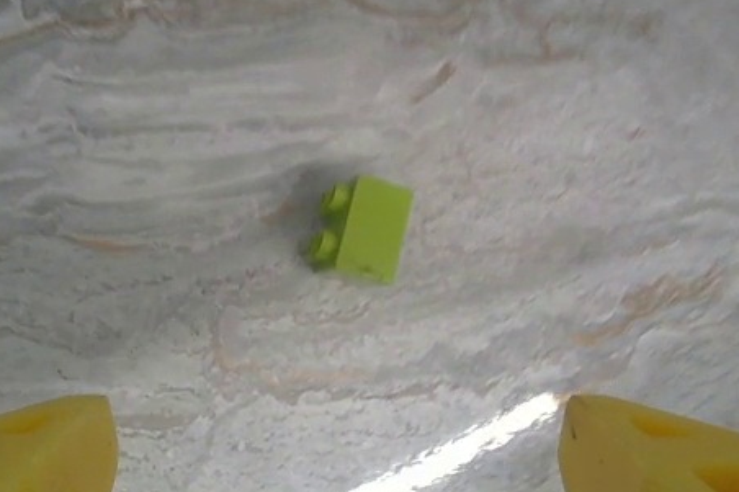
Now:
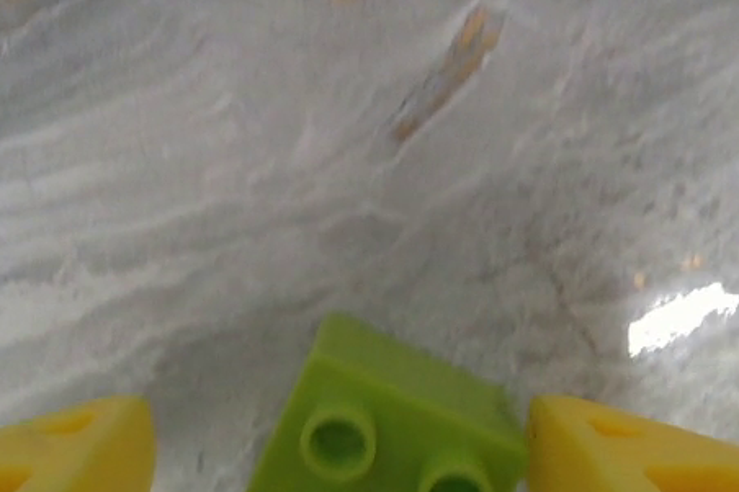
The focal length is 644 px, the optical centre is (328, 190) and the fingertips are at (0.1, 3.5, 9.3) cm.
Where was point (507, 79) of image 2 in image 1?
[455, 88]
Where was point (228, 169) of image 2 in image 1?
[348, 97]
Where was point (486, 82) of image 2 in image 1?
[448, 88]
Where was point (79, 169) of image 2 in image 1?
[286, 84]
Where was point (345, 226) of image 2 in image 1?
[391, 131]
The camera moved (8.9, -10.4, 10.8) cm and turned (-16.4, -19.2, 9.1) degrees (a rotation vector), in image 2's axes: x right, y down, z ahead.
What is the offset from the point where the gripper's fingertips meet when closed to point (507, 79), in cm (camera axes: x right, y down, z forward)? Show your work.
In image 1: (455, 88)
Lens distortion: small
Without the rotation = (455, 88) rotated by (16.4, 19.2, -9.1) degrees = (694, -192)
Parallax in y = -192 - 79 = -271 px
Pixels from centre = -192 - 190 = -382 px
Depth = (focal length * move down - pixels from centre * move ahead) / parallax = (644 * (-10.4) - (-382) * 10.8) / (-271) = (-6697.6 - (-4125.6)) / (-271) = -2572 / (-271) = 9.5 cm
Right of the camera = (x - centre x) * depth / focal length = (507 - 328) * 9.5 / 644 = 2.6 cm
Down from the camera = (y - centre y) * depth / focal length = (79 - 190) * 9.5 / 644 = -1.6 cm
Offset = (right, down, depth) - fingertips = (2.6, -1.6, 9.5) - (0.1, 3.5, 9.3) = (2.5, -5.1, 0.2) cm
Would the fingertips close on that exact spot? no
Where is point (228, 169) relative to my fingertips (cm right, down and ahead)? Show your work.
In image 1: (348, 97)
Lens distortion: small
Without the rotation = (348, 97) rotated by (16.4, 19.2, -9.1) degrees = (554, -142)
Parallax in x = 554 - 228 = 326 px
Pixels from centre = 554 - 328 = 226 px
Depth = (focal length * move right - pixels from centre * move ahead) / parallax = (644 * 8.9 - 226 * 10.8) / 326 = (5731.6 - 2440.8) / 326 = 3290.8 / 326 = 10.1 cm
Right of the camera = (x - centre x) * depth / focal length = (228 - 328) * 10.1 / 644 = -1.6 cm
Down from the camera = (y - centre y) * depth / focal length = (169 - 190) * 10.1 / 644 = -0.3 cm
Offset = (right, down, depth) - fingertips = (-1.6, -0.3, 10.1) - (0.1, 3.5, 9.3) = (-1.7, -3.8, 0.8) cm
Would the fingertips close on that exact spot? no
